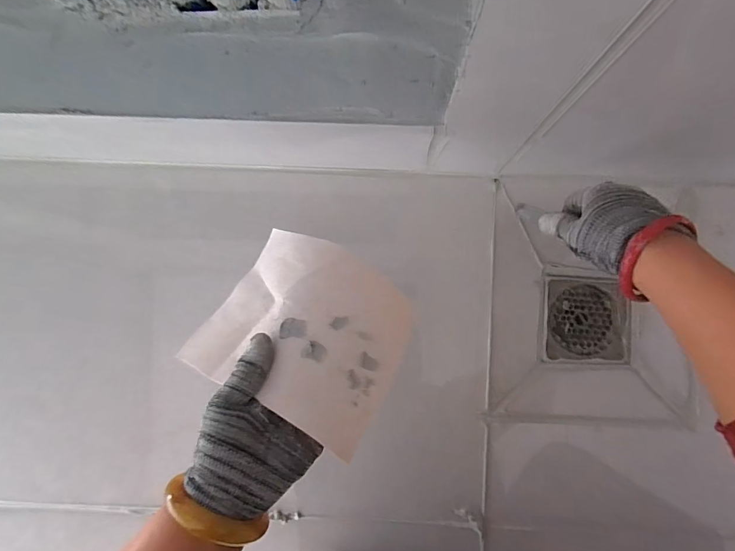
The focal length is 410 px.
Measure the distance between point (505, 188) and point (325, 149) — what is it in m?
0.20

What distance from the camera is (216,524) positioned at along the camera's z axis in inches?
10.42

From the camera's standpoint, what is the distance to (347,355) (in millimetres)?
316

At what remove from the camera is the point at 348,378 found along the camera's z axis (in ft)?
1.02

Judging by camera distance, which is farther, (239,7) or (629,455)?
(629,455)

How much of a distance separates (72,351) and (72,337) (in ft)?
0.06

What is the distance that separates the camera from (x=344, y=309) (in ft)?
1.08

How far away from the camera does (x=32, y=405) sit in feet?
1.52

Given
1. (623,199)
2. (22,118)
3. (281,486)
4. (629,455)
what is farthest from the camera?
(629,455)

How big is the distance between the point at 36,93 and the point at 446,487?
539 millimetres

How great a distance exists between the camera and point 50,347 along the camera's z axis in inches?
18.61

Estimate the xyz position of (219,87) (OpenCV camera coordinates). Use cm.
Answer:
(-12.3, -15.7, 34.9)

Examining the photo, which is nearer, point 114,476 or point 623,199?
point 623,199

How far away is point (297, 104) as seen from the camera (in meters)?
0.35

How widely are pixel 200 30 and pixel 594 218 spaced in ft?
1.17

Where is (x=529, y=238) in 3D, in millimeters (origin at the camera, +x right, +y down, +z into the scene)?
(183, -41, 457)

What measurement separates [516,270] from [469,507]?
0.871ft

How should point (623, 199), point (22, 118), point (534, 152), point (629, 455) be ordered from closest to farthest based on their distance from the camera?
point (623, 199) < point (22, 118) < point (534, 152) < point (629, 455)

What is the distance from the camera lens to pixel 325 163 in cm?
45.6

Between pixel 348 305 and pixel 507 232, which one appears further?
pixel 507 232

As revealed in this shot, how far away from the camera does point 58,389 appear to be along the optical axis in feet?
1.53

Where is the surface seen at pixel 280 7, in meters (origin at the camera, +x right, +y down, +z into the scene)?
(-0.070, -0.217, 0.339)

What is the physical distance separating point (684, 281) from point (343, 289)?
239 mm
